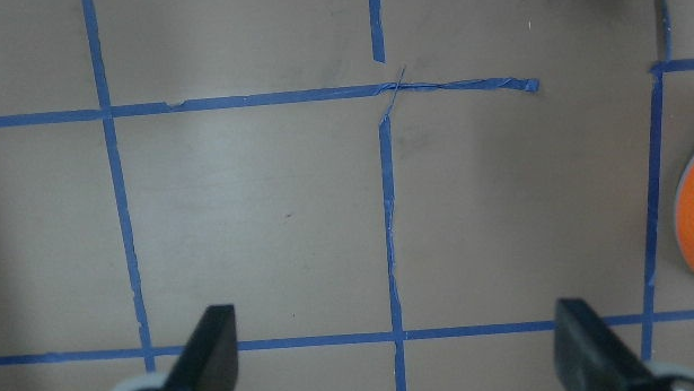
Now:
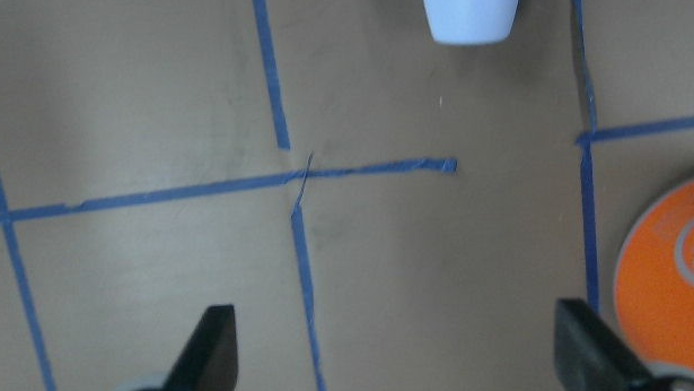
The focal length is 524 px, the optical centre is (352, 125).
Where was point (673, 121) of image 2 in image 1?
out of view
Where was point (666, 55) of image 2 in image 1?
out of view
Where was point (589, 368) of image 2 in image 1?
on the gripper
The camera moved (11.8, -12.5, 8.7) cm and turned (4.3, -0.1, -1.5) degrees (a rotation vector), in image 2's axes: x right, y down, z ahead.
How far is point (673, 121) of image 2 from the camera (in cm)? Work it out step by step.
Same point in image 1: out of view, so can't triangulate
Depth by eye ≈ 34.9 cm
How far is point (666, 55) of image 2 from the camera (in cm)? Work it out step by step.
Same point in image 1: out of view, so can't triangulate
Depth by eye ≈ 34.4 cm
